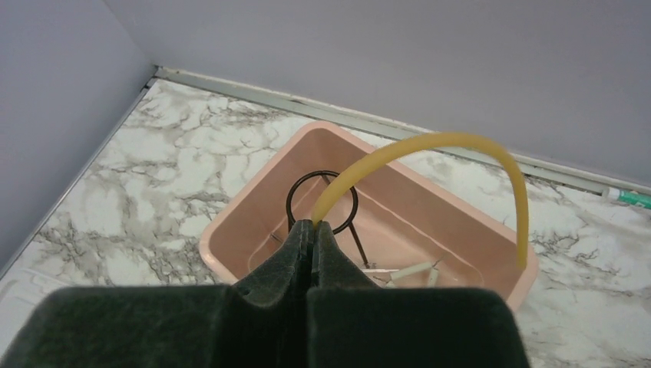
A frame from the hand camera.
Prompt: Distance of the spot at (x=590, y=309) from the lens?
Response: The camera is 408 mm from the spot at (x=590, y=309).

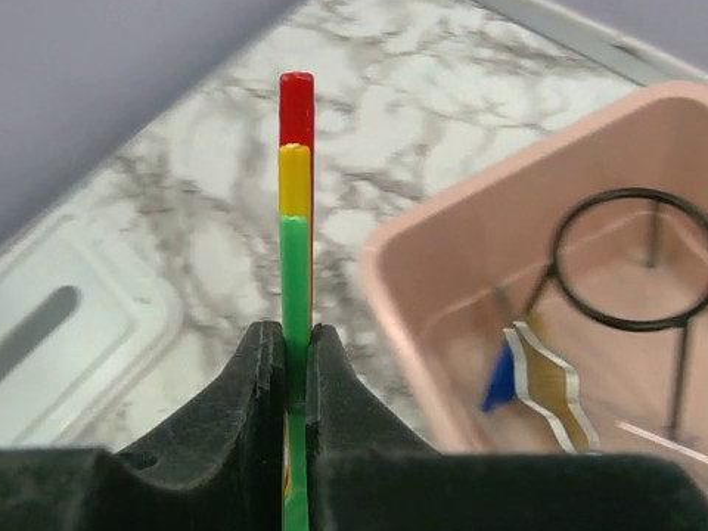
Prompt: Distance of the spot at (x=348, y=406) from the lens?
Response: The camera is 94 mm from the spot at (x=348, y=406).

